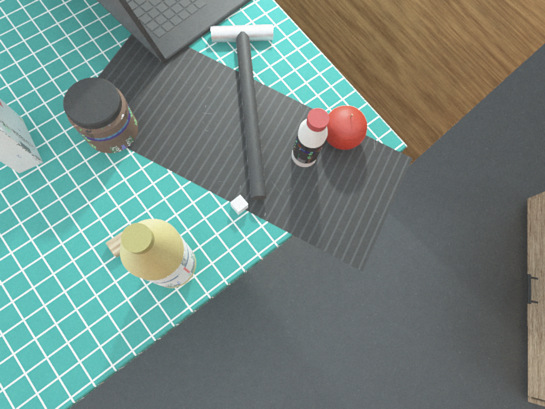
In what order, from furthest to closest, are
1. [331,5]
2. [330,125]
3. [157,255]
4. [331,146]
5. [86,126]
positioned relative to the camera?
[331,5] → [331,146] → [330,125] → [86,126] → [157,255]

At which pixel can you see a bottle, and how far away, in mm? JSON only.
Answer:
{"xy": [157, 253], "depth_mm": 409}

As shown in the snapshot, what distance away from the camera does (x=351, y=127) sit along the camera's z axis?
59.5cm

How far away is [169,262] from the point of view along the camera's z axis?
1.405 ft

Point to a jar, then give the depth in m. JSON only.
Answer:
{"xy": [100, 114], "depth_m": 0.536}

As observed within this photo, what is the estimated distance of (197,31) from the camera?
0.685m

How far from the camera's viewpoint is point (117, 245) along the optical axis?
567 mm

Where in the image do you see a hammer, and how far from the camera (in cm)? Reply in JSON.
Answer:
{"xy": [248, 95], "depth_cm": 64.1}

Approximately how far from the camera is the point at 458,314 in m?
1.376

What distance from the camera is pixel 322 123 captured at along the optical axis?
521 millimetres

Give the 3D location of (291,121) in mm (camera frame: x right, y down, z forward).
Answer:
(34, -143, 662)

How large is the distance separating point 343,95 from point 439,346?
3.473 feet

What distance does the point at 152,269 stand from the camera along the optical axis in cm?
42.0

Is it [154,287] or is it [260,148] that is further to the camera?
[260,148]

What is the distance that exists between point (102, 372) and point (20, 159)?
335 millimetres

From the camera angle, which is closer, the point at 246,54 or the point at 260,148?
the point at 260,148

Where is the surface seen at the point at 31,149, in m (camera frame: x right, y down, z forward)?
(-0.369, -0.084, 0.586)

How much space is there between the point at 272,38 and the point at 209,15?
123mm

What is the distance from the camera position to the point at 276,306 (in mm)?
1337

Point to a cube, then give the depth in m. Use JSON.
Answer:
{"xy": [239, 204], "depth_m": 0.593}

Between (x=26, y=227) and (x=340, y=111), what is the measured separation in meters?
0.514
